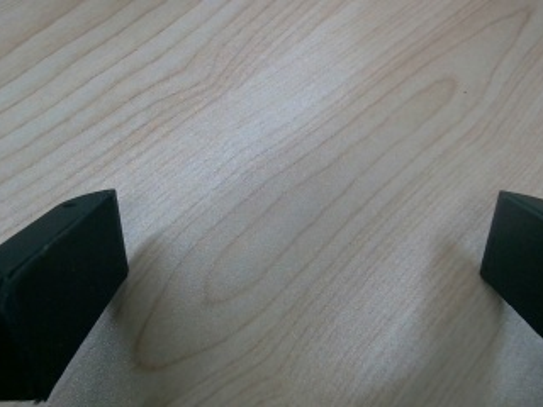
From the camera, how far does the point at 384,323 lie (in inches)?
4.27

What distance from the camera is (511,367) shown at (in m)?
0.104

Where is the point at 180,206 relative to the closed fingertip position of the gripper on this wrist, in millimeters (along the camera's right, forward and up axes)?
(-41, 11, 1)

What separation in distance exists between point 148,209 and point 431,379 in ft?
0.327

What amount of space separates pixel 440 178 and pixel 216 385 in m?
0.098

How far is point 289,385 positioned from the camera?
102 mm

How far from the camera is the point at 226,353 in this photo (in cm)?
10.5

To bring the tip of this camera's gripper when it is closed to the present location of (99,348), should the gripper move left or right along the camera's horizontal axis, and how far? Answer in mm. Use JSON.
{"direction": "left", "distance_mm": 60}

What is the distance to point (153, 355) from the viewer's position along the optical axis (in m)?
0.104

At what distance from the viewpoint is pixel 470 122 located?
137 mm

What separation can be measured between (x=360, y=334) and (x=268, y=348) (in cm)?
2.7

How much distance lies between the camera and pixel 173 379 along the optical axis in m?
0.102

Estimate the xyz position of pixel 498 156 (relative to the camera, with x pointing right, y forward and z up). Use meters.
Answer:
(0.081, 0.131, 0.017)

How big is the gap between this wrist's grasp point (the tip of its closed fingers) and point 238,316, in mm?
37

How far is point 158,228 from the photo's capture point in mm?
119

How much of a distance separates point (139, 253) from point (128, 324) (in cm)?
2.1

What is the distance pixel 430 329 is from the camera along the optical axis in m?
0.108

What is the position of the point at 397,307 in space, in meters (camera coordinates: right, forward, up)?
(0.038, 0.110, -0.031)

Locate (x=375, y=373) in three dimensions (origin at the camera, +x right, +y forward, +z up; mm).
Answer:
(29, 103, -48)

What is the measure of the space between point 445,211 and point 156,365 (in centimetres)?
10.2

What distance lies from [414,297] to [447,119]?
2.72 inches
